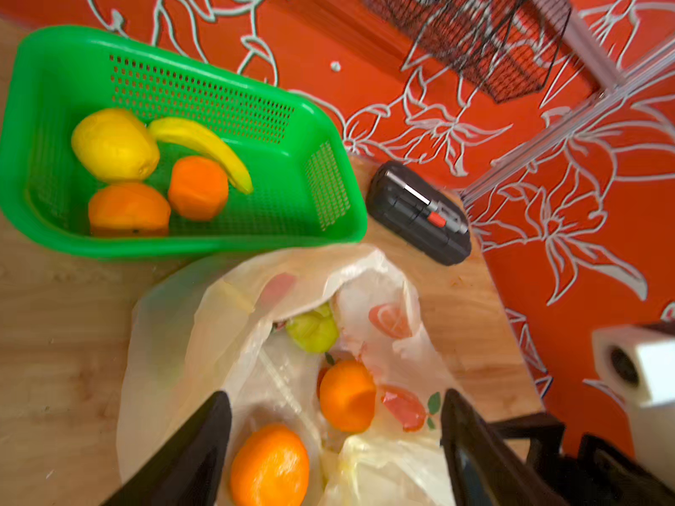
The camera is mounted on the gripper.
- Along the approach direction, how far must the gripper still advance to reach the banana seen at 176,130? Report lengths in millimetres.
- 356 millimeters
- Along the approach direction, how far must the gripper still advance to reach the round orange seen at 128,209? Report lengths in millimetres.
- 205 millimeters
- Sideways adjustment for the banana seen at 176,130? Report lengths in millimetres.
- 212 millimeters to the left
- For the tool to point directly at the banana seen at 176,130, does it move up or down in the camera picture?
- Up
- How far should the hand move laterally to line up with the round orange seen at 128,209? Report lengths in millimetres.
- 199 millimeters to the left
